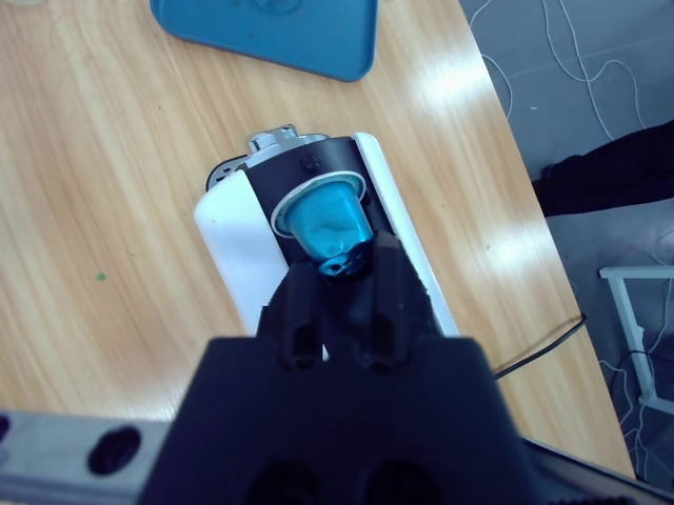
How much distance separates the camera from the surface at 76,98? In feet, please. Round it. Digits only.
1
the surface at 638,227 vs the surface at 383,59, which is further away
surface at 638,227
I'm checking: the surface at 591,133 further than 2 feet from the camera? Yes or no?
Yes
How much deeper does the surface at 522,96 sit in the image than the surface at 140,288? In feet, please. Round it. Digits only.
4
Compute the depth of the surface at 535,35 in camera coordinates. In feet, please. Round it. Digits only.
5
